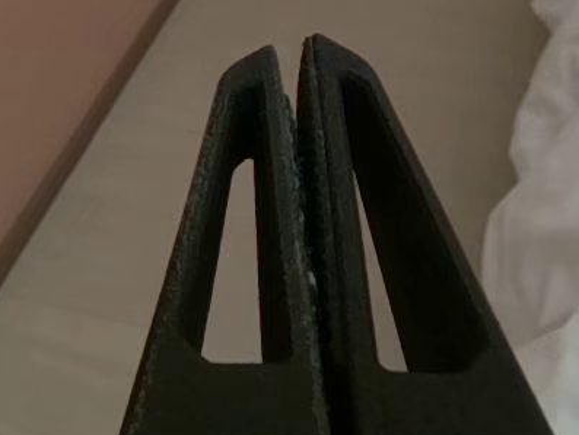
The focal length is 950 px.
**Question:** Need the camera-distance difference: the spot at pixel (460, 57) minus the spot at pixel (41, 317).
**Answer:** 1.7 feet more distance.

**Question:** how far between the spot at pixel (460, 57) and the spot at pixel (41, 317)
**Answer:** Best guess: 3.0 feet.

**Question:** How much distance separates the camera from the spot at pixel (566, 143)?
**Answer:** The depth is 2.6 feet.

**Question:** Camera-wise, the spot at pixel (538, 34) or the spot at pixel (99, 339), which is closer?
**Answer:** That's the spot at pixel (99, 339).

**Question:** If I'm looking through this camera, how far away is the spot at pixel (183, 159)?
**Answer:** About 4.7 feet from the camera.

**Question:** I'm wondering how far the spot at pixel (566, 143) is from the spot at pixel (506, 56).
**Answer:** Straight line: 3.2 feet.

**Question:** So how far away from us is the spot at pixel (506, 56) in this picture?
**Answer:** Depth: 5.7 feet.

